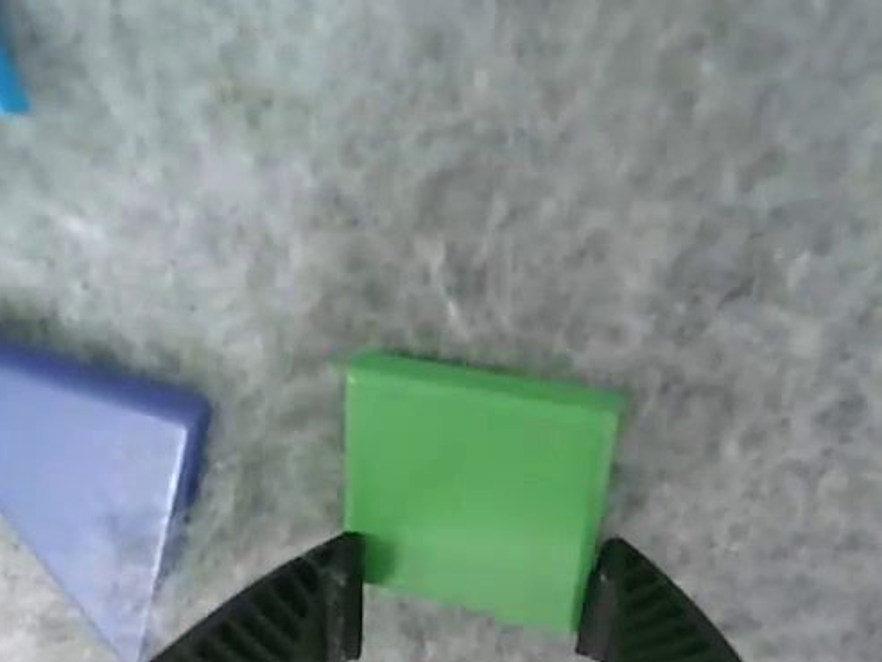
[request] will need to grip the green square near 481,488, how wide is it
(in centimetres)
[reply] About 3.5 centimetres across.
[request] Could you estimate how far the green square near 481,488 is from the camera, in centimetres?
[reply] It's roughly 10.7 centimetres from the lens.
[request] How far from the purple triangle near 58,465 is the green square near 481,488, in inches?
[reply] Estimated: 2.3 inches.
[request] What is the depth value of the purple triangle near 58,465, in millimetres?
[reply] About 114 millimetres.
